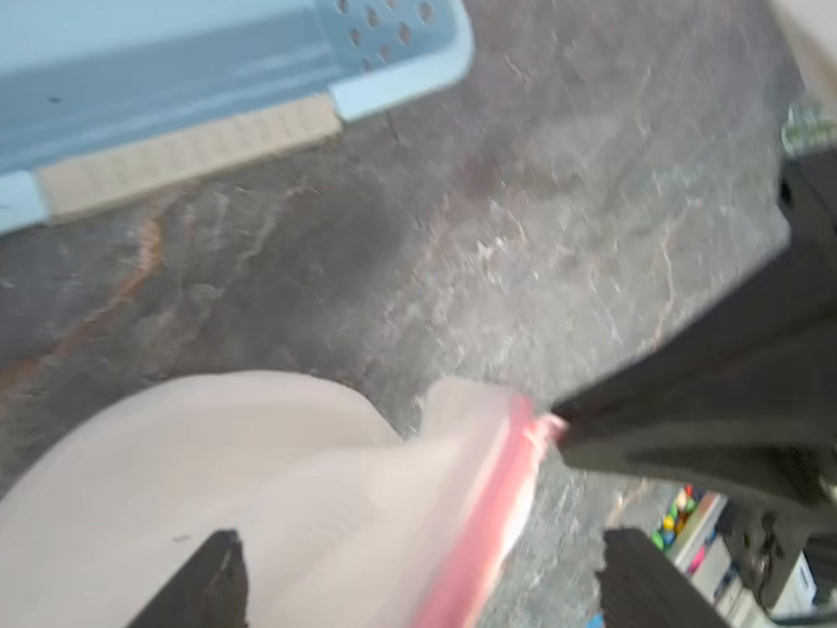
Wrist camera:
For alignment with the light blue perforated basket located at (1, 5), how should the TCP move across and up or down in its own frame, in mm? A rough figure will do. The alignment correction needed for the light blue perforated basket located at (1, 5) in the tool frame is 149 millimeters left and 76 millimeters up.
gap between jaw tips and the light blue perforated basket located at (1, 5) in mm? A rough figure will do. The fingertips are 222 millimeters from the light blue perforated basket located at (1, 5).
